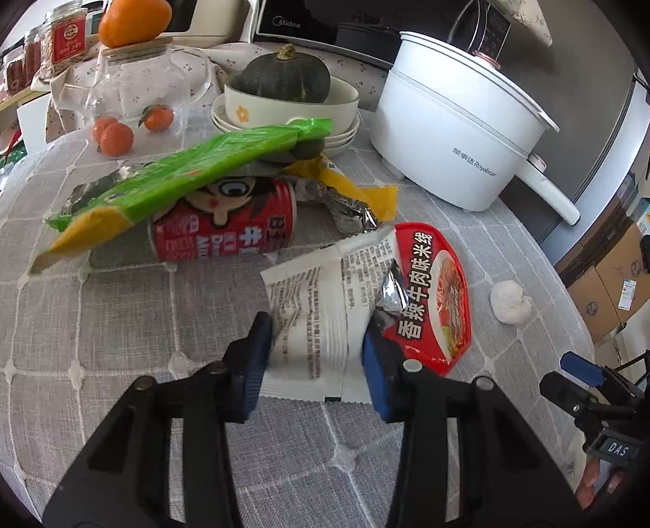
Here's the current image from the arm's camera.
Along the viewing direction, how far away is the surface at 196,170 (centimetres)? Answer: 8.8 cm
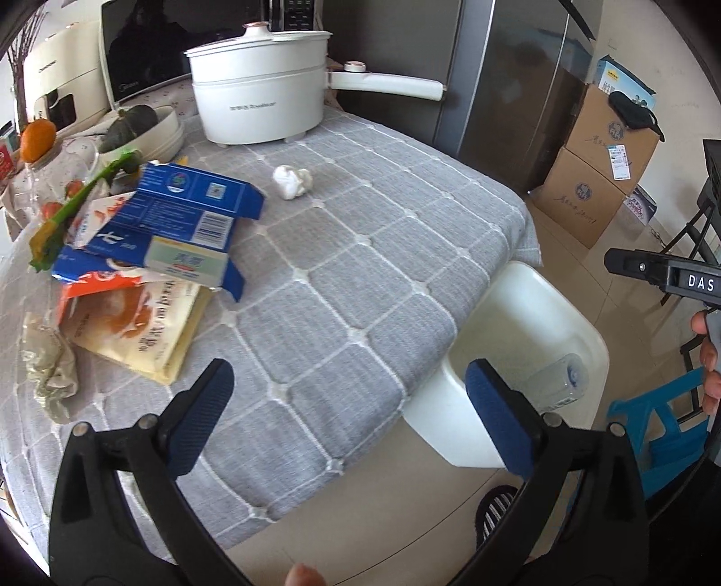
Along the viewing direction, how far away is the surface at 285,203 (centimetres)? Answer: 28.8 cm
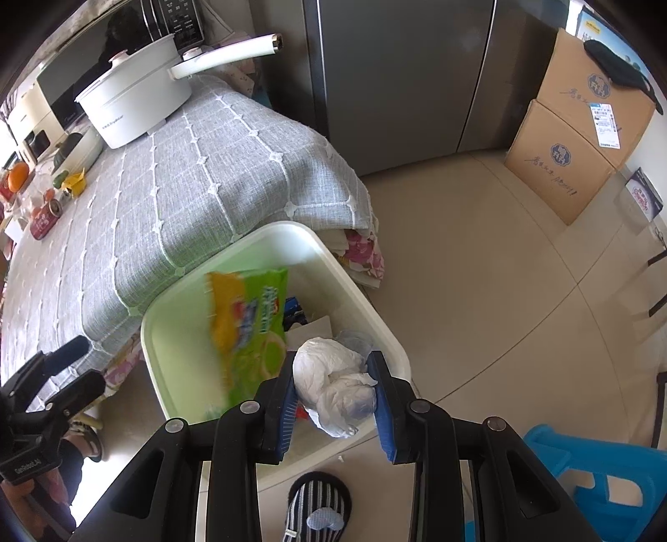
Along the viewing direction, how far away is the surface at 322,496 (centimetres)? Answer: 32.2 cm
